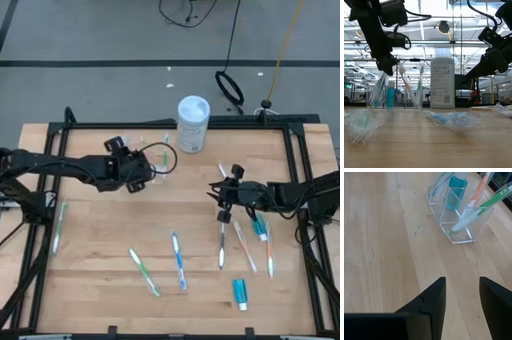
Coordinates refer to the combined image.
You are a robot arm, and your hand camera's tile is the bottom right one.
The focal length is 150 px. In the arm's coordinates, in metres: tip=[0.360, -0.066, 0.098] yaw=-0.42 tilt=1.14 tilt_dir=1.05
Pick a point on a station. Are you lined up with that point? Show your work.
Station: at (458, 212)
Going straight down, the gripper lands at: (437, 328)
Offset right in the image: about 0.032 m
Offset up in the image: about 0.257 m
Image right, in the arm's axes = (cos(yaw), sin(yaw)) = (cos(-0.42), sin(-0.42)) = (0.913, -0.408)
Image up, in the arm's axes = (-sin(yaw), cos(yaw)) = (0.408, 0.913)
Move = offset right * image right + offset up * image up = 0.032 * (0.913, -0.408) + 0.257 * (0.408, 0.913) = (0.134, 0.222) m
New position = tip + move = (0.360, -0.066) + (0.134, 0.222) = (0.494, 0.156) m
Distance to move = sqrt(0.134^2 + 0.222^2) = 0.259 m
Lined up (within 0.02 m)? 0.259 >= 0.02, so no
